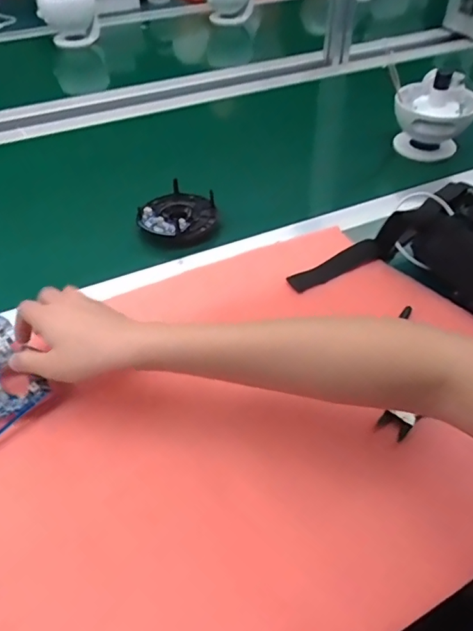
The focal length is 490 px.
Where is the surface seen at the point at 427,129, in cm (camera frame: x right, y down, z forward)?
(28.3, -27.5, 72.4)

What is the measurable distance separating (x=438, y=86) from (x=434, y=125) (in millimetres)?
53

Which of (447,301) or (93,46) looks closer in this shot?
(447,301)

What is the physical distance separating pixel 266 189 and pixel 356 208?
919 millimetres

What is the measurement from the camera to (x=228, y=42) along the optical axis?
131.0 centimetres

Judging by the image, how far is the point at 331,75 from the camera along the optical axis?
3.401 ft

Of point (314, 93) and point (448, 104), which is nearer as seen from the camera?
point (448, 104)

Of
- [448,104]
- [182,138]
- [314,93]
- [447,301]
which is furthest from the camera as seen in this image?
[182,138]

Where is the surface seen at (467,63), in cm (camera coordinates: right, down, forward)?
(59.3, -64.5, 125.8)

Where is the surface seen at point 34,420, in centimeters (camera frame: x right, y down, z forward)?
(-17.3, 9.0, 41.5)

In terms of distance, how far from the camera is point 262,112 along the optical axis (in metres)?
1.29

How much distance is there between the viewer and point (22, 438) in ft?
1.33

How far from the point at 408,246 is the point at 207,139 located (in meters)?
1.04

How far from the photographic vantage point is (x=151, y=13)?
1383 millimetres

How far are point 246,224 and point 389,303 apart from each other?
1184 mm

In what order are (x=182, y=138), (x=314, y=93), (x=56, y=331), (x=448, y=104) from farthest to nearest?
1. (x=182, y=138)
2. (x=314, y=93)
3. (x=448, y=104)
4. (x=56, y=331)

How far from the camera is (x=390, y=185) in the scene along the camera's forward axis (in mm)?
1176

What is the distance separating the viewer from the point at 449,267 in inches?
20.61

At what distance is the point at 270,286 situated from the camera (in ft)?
1.74

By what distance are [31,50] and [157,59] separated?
0.45 m

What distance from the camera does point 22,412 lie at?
0.42 m

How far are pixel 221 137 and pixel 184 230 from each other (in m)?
0.94

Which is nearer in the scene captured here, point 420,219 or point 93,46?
point 420,219
